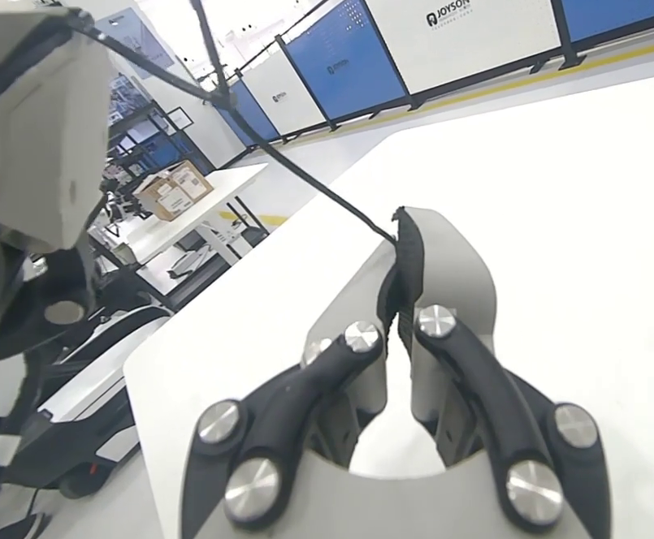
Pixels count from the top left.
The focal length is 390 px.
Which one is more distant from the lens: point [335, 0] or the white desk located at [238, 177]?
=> In terms of distance to the camera, between point [335, 0] and the white desk located at [238, 177] the larger belongs to point [335, 0].
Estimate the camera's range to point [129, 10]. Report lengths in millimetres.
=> From the viewpoint of this photo, point [129, 10] is 4539mm away.
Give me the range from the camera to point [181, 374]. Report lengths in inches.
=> Relative to the camera, point [181, 374] sits at a depth of 17.4in.
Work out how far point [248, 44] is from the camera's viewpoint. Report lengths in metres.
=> Point [248, 44] has a depth from the camera of 5.601m.
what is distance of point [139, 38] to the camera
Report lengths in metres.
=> In this image, the depth of point [139, 38] is roughly 4.651m.
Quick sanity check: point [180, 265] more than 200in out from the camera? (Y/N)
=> N
